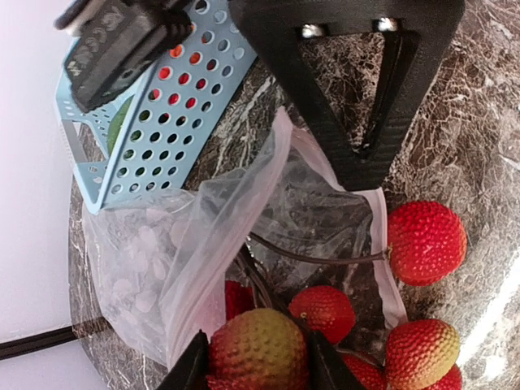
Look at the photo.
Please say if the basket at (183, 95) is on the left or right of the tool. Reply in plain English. Measured against the claw, the basket at (183, 95) lies left.
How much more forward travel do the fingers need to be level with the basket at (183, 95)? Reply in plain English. The axial distance from the jaws to the basket at (183, 95) is 11.6 cm.
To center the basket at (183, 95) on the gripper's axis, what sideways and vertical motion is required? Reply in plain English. To center the basket at (183, 95) on the tool axis, the gripper moves 4.8 cm left and 7.8 cm up.
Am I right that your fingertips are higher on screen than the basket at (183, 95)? No.
